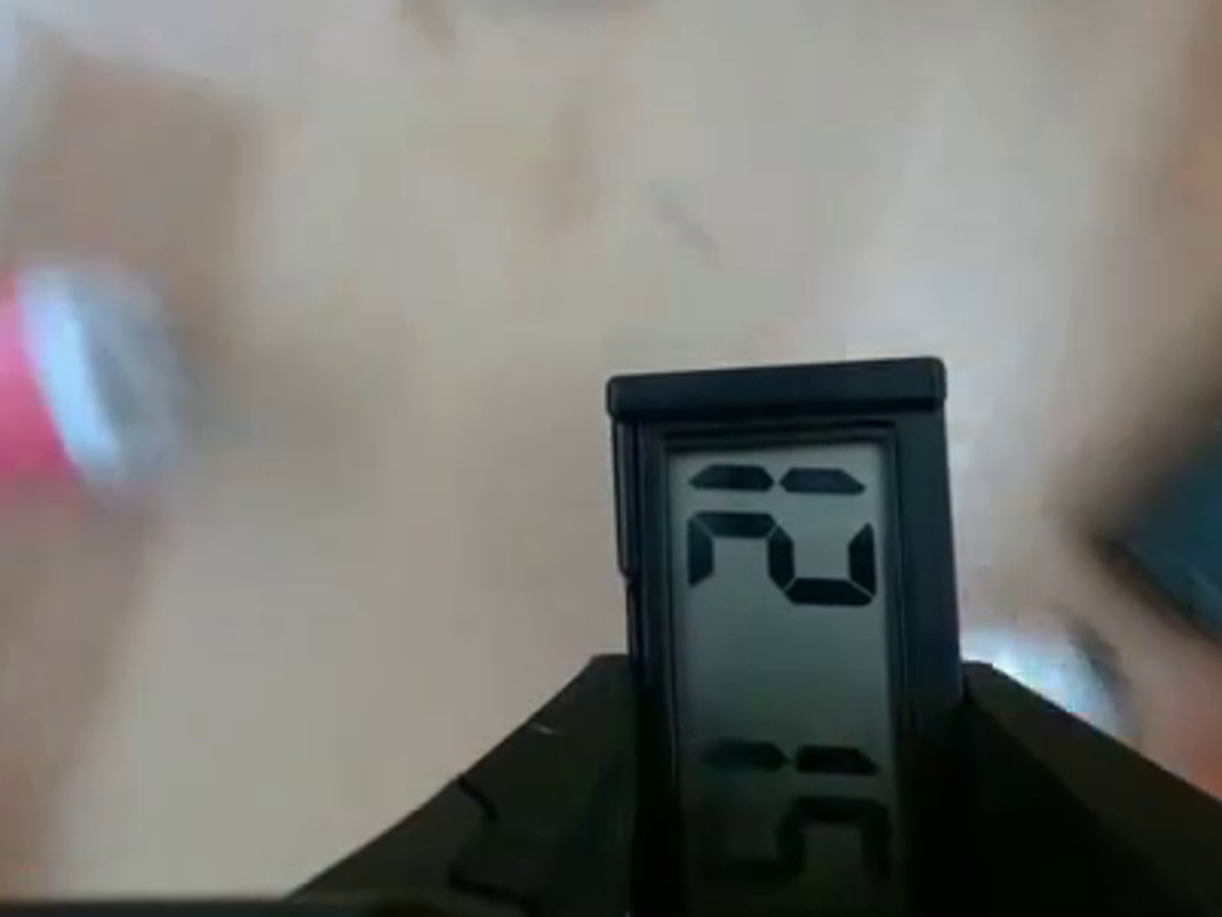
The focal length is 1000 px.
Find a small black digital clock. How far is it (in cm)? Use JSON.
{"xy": [789, 667], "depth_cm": 9.3}
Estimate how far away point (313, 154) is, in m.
0.17
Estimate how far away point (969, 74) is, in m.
0.18
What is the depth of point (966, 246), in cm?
17.9
